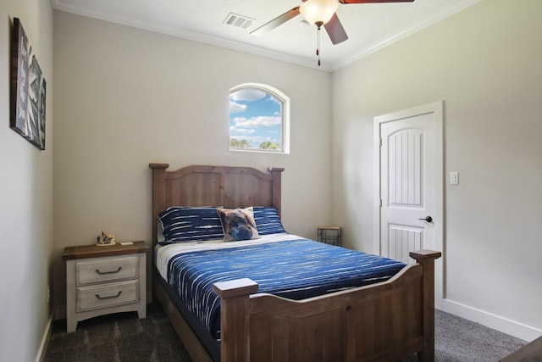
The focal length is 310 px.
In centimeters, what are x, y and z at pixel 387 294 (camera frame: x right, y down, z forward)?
(71, 69, 191)

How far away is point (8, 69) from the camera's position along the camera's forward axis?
1362 mm

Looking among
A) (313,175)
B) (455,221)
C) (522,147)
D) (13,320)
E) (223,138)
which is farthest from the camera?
(313,175)

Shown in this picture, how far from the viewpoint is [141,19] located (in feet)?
10.4

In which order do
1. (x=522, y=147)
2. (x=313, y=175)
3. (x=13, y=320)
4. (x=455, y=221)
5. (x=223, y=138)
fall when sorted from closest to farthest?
(x=13, y=320), (x=522, y=147), (x=455, y=221), (x=223, y=138), (x=313, y=175)

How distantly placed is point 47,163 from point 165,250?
1.20 metres

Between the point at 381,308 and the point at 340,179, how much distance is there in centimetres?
263

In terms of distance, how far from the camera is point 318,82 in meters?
4.39

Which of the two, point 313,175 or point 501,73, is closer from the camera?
point 501,73

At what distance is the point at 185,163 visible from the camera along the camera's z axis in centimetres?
345

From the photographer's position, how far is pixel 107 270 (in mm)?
2693

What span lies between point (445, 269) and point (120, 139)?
342 cm

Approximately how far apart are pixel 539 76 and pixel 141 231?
12.2 ft

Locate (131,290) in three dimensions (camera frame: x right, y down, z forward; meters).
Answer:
(-1.24, 0.97, 2.78)

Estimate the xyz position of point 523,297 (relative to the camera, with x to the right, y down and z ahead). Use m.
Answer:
(1.98, 0.91, 2.46)

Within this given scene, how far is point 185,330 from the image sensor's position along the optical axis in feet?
7.02

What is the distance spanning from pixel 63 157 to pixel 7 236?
69.5 inches

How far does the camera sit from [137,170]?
10.5 ft

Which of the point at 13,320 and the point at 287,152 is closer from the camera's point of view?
the point at 13,320

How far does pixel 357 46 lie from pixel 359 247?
2.50 metres

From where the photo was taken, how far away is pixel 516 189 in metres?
2.50

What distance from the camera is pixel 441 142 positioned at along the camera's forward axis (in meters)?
3.03
